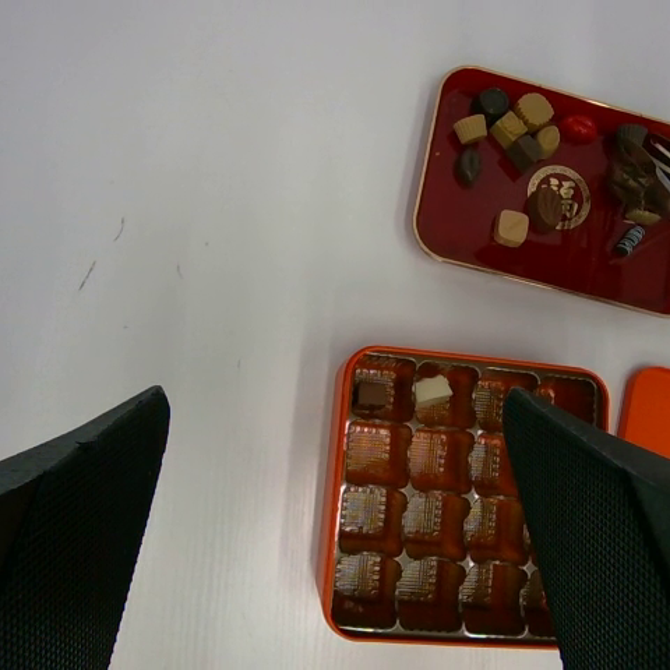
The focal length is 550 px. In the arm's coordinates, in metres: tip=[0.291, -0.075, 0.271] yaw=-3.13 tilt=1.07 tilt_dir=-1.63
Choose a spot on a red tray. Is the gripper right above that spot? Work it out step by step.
Red tray: at (658, 279)
Where the gripper would land: (293, 429)
Offset right in the image: about 0.296 m
Offset up in the image: about 0.122 m
Image right, in the arm's axes = (cos(yaw), sin(yaw)) = (cos(-3.13), sin(-3.13)) = (-1.000, -0.012)
Image up, in the arm's axes = (-sin(yaw), cos(yaw)) = (0.012, -1.000)
Move = offset right * image right + offset up * image up = 0.296 * (-1.000, -0.012) + 0.122 * (0.012, -1.000) = (-0.295, -0.126) m
Target = tip + move = (0.291, -0.075) + (-0.295, -0.126) = (-0.004, -0.201) m
Length of the move = sqrt((-0.295)^2 + (-0.126)^2) = 0.321 m
Lined up (within 0.02 m)? 0.321 >= 0.02, so no
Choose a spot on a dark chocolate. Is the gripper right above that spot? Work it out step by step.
Dark chocolate: at (468, 166)
Where the gripper would land: (293, 429)
Offset right in the image: about 0.132 m
Offset up in the image: about 0.203 m
Image right, in the arm's axes = (cos(yaw), sin(yaw)) = (cos(-3.13), sin(-3.13)) = (-1.000, -0.012)
Image up, in the arm's axes = (-sin(yaw), cos(yaw)) = (0.012, -1.000)
Move = offset right * image right + offset up * image up = 0.132 * (-1.000, -0.012) + 0.203 * (0.012, -1.000) = (-0.130, -0.205) m
Target = tip + move = (0.291, -0.075) + (-0.130, -0.205) = (0.161, -0.280) m
Length of the move = sqrt((-0.130)^2 + (-0.205)^2) = 0.243 m
Lined up (within 0.02 m)? 0.243 >= 0.02, so no
